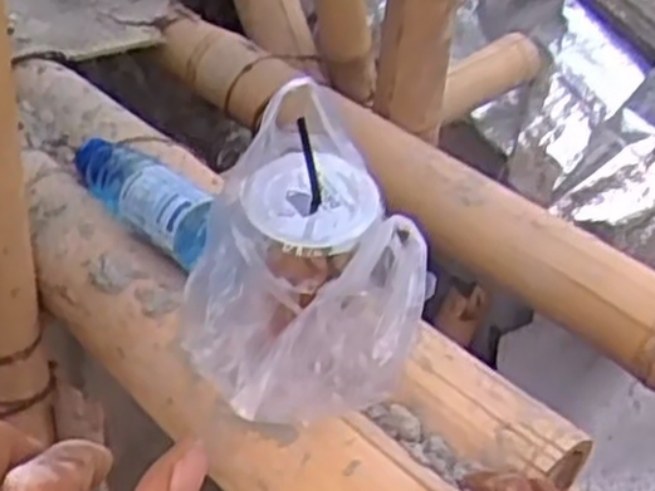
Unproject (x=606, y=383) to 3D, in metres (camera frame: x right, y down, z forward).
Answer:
(0.347, 0.172, 1.191)

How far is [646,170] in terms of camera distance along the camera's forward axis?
1104mm

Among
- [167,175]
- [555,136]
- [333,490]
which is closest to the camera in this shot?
[333,490]

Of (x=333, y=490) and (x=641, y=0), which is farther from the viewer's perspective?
(x=641, y=0)

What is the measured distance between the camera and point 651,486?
1182 millimetres

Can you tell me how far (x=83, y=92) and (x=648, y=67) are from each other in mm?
663

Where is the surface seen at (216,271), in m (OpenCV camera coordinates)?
(-0.079, 0.019, 0.686)

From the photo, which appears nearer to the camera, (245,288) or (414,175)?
(245,288)

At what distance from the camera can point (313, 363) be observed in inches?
24.94

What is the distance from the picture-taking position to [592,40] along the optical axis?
1.167 metres

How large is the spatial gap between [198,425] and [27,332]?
19.6 cm

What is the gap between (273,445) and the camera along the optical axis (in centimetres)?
65.3

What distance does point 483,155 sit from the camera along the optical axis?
4.135 ft

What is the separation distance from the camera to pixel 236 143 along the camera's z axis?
1.466 meters

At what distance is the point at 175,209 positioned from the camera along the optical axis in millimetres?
753

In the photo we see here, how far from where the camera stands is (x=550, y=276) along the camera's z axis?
2.661 feet

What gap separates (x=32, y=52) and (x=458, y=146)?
54.0 cm

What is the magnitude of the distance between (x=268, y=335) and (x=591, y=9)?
71.4 centimetres

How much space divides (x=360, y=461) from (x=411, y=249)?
14.7 centimetres

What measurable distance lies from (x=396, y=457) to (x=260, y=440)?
94 mm

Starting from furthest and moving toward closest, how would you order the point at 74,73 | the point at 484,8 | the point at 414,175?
the point at 484,8, the point at 74,73, the point at 414,175

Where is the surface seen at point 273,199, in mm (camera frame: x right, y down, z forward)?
(-35, -30, 620)

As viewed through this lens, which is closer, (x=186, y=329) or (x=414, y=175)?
(x=186, y=329)
